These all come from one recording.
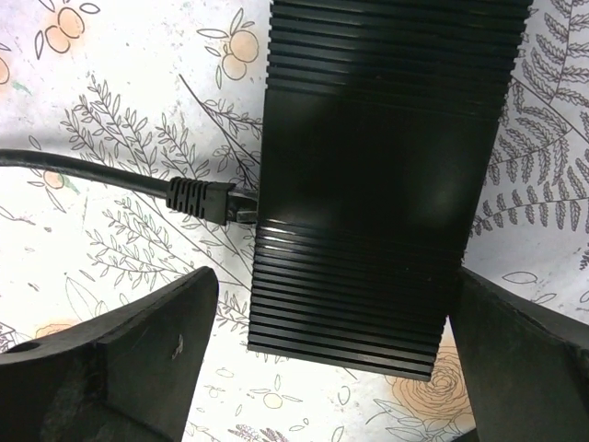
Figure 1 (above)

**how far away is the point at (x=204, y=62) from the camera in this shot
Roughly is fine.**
~5 in

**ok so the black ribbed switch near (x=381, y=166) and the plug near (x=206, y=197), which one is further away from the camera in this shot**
the plug

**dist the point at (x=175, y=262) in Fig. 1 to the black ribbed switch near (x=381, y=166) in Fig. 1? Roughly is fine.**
~4 in

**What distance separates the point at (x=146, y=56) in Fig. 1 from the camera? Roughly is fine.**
~6 in

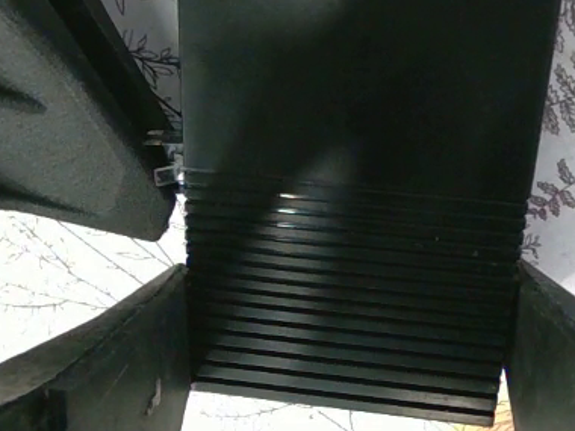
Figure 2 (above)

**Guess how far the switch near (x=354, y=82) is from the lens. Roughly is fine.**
~4 in

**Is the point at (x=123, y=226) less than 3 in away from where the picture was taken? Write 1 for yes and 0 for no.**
0

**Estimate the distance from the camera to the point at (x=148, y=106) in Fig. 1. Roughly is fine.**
~6 in

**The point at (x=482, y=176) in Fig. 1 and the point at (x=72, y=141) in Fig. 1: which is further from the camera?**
the point at (x=72, y=141) in Fig. 1

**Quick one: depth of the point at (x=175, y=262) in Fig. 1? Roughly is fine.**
~7 in

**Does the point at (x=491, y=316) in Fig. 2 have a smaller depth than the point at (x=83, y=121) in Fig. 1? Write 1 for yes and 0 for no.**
1

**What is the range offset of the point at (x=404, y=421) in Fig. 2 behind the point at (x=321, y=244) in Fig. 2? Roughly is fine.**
~2 in

